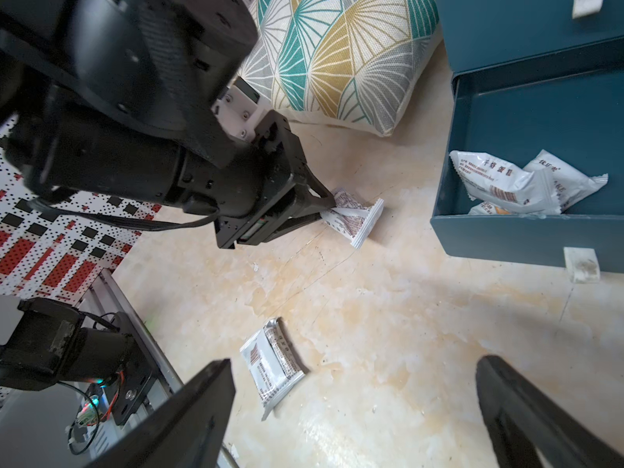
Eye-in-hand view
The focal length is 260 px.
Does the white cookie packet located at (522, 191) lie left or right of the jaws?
right
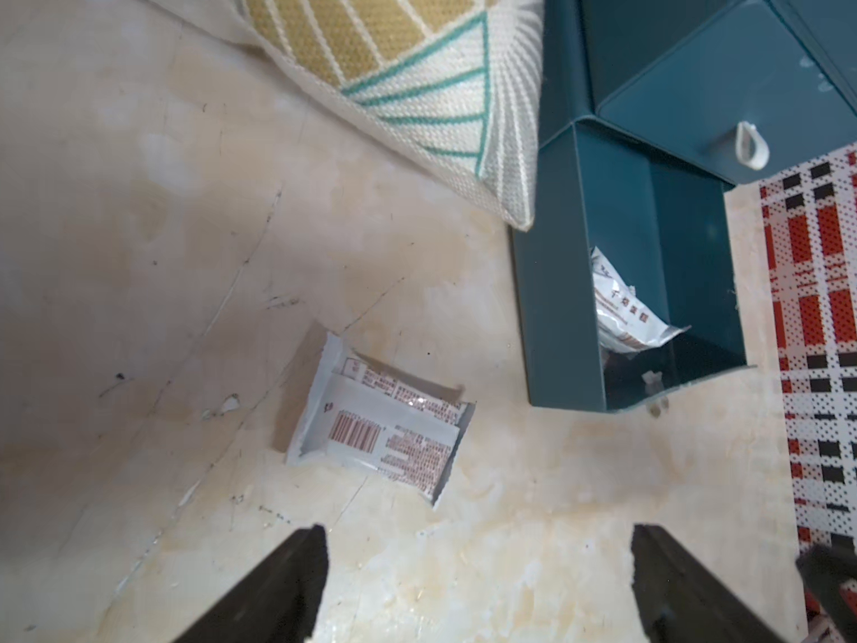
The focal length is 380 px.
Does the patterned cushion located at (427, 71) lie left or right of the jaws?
left
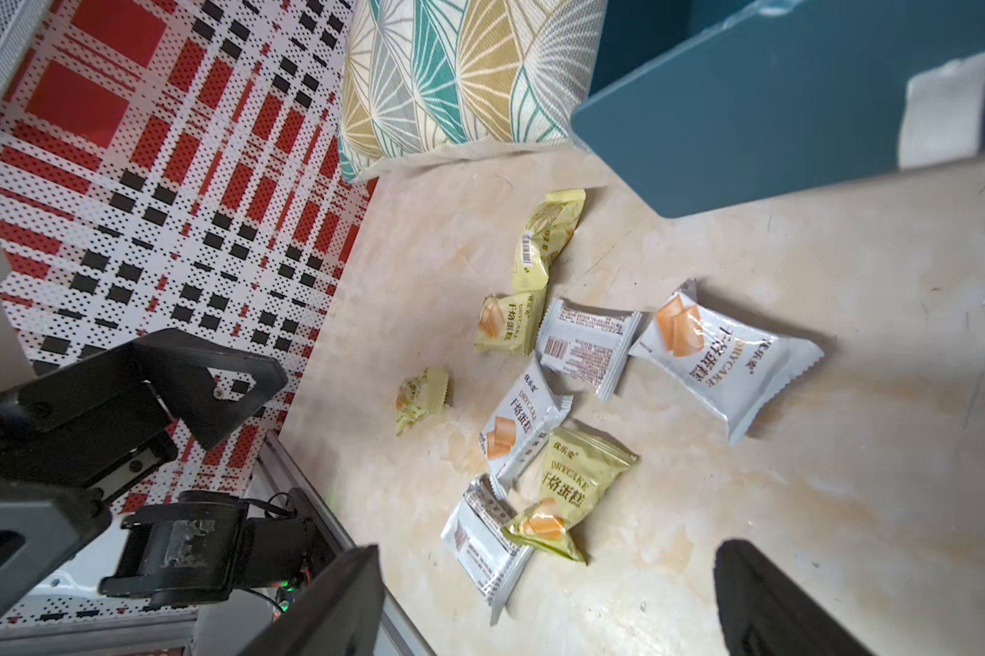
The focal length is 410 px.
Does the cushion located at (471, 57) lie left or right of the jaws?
left
